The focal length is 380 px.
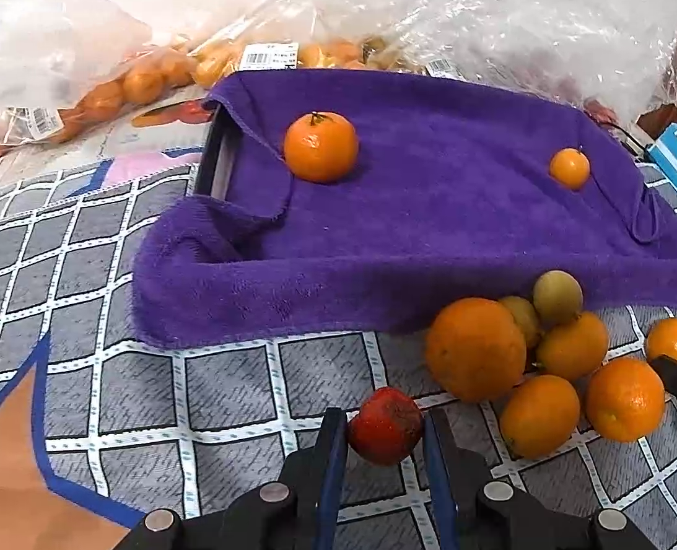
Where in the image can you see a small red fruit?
(386, 433)

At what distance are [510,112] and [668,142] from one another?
0.212m

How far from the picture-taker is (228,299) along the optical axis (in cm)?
14.0

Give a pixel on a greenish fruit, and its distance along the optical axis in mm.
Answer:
[558, 297], 145 mm

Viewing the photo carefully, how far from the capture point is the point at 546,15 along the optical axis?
0.820 ft

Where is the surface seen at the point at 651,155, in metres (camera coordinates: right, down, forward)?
(0.353, -0.156, 0.316)

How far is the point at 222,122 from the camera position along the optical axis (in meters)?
0.220

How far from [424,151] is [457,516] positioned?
241mm

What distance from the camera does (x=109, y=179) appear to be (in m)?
0.223

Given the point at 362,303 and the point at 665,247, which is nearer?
the point at 362,303

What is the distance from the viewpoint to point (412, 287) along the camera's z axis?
0.150m

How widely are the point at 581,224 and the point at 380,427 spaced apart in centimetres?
21.9

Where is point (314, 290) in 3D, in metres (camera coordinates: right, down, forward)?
(-0.009, 0.006, 0.145)

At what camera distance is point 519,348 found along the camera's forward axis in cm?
13.1

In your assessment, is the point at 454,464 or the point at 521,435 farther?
the point at 521,435

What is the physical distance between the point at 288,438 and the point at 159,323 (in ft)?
0.227

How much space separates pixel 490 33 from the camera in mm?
276

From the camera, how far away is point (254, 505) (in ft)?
0.219

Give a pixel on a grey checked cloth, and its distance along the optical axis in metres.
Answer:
(81, 277), 0.172 metres

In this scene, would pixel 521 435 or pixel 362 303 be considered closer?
pixel 521 435
